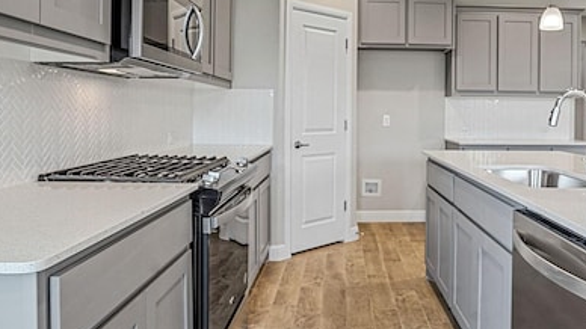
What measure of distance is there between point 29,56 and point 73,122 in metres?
0.61

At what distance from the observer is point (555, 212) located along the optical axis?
1.50 m

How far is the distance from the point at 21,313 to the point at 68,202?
0.62m

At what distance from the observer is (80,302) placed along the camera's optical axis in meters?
1.17

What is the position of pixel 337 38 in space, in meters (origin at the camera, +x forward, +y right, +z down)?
(4.79, 0.39, -1.08)

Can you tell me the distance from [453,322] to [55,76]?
226cm

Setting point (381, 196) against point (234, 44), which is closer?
point (234, 44)

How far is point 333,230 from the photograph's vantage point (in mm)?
4892

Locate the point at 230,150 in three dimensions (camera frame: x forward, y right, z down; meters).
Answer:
(3.74, -0.40, -0.10)

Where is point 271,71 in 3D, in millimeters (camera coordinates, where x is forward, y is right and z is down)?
(4406, -162, -725)

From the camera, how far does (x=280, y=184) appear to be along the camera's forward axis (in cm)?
443

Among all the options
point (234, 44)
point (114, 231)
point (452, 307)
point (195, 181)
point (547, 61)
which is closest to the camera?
point (114, 231)

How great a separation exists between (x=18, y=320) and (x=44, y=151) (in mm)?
1255

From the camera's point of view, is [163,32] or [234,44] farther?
[234,44]

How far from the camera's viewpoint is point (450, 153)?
3.54 metres

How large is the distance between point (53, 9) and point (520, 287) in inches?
62.4

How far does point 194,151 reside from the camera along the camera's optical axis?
3684mm

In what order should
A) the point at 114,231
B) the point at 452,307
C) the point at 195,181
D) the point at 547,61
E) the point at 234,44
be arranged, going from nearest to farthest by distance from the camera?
the point at 114,231, the point at 195,181, the point at 452,307, the point at 234,44, the point at 547,61

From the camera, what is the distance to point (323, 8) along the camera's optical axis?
4.63m

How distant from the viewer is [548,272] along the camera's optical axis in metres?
1.44

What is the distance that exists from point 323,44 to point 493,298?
9.95ft

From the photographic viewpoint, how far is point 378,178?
5949mm

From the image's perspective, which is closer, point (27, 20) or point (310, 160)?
point (27, 20)
